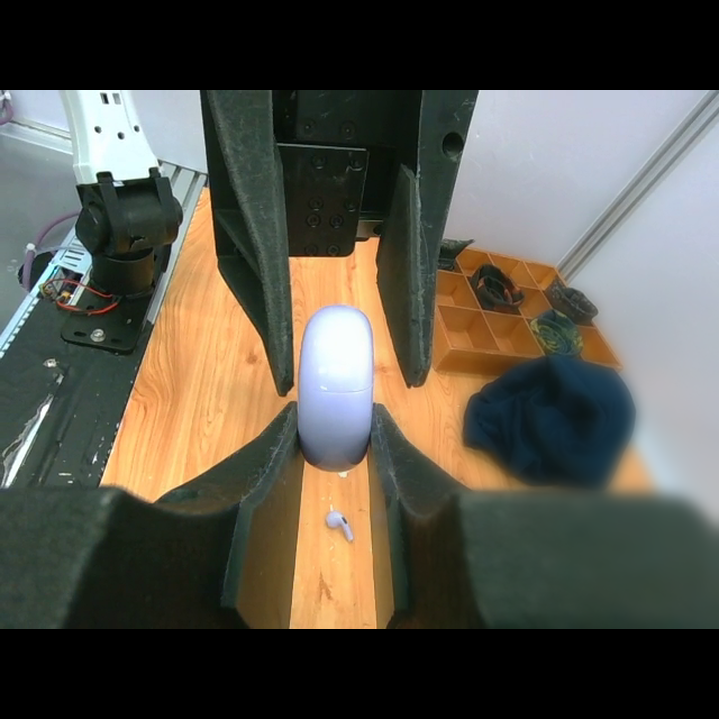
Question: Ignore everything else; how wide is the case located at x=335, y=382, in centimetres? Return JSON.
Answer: {"estimate_cm": 1.9}

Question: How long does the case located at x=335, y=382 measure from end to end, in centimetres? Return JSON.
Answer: {"estimate_cm": 4.6}

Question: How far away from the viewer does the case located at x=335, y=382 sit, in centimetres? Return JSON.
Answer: {"estimate_cm": 11.0}

